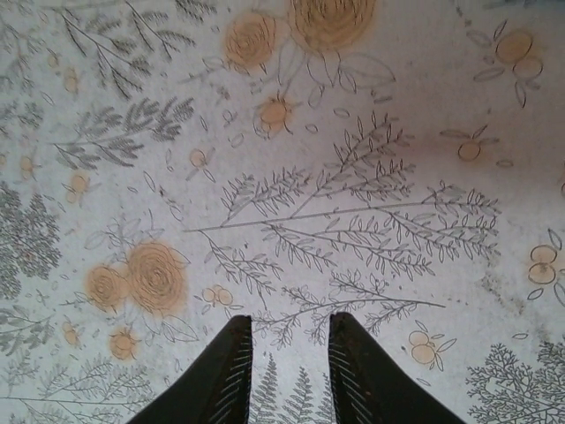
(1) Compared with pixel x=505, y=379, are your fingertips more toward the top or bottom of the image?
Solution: Top.
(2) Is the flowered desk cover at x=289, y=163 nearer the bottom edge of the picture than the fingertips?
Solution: No.
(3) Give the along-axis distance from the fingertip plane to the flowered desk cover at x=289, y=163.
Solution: Approx. 9.1 centimetres.
